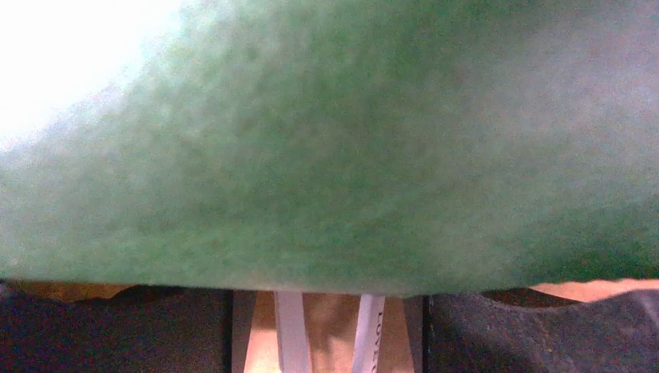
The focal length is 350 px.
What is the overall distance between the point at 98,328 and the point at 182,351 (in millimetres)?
24

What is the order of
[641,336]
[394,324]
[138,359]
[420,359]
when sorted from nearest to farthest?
1. [641,336]
2. [138,359]
3. [420,359]
4. [394,324]

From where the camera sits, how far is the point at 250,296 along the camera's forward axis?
121mm

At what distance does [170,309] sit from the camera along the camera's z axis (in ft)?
0.207

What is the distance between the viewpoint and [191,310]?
7.1 centimetres

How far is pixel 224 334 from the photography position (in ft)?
0.304

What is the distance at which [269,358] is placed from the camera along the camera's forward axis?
156 millimetres

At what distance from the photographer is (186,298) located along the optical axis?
70 mm

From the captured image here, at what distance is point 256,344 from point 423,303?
0.284ft

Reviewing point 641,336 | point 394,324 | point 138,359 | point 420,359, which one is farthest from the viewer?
point 394,324

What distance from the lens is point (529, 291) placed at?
0.073 m

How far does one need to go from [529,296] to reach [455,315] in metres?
0.016

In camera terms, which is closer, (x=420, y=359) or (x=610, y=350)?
(x=610, y=350)

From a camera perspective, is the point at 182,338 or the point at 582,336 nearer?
the point at 582,336

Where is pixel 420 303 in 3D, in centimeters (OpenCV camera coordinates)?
(2.8, 3.6, 10.5)

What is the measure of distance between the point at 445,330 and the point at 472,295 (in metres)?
0.021

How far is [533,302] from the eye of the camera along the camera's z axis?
0.214 feet

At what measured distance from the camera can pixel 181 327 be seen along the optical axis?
0.067 metres

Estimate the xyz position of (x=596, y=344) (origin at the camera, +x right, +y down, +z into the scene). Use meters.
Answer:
(0.032, 0.019, 0.041)

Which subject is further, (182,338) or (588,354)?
(182,338)

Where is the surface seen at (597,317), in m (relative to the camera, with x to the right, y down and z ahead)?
(0.032, 0.016, 0.040)
